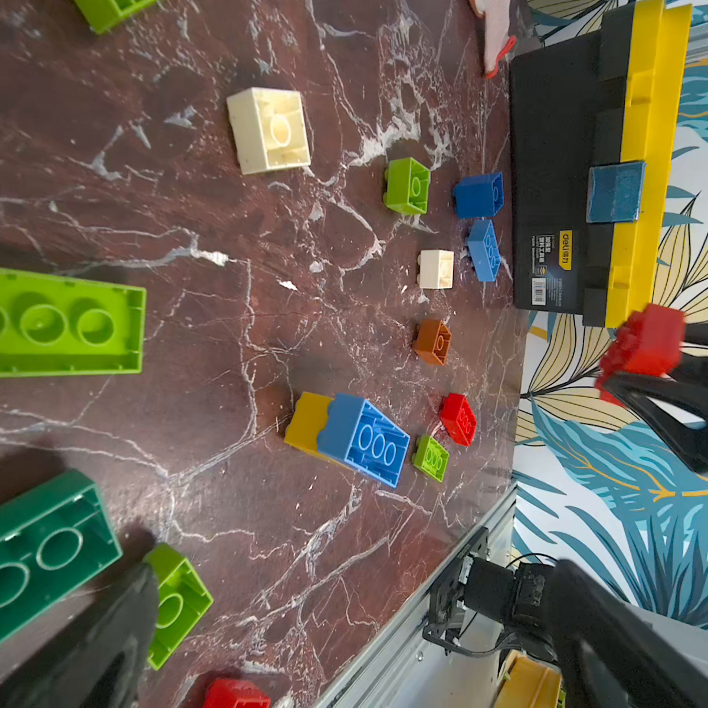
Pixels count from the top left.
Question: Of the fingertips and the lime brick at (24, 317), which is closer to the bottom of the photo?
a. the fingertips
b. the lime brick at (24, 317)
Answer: a

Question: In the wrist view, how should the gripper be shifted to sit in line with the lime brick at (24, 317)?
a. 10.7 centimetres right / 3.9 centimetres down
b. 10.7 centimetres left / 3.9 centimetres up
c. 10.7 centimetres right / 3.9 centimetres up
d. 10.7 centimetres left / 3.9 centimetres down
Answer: b

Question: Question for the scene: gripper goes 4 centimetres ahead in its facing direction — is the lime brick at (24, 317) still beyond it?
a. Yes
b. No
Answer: a

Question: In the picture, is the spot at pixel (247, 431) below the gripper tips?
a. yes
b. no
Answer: b

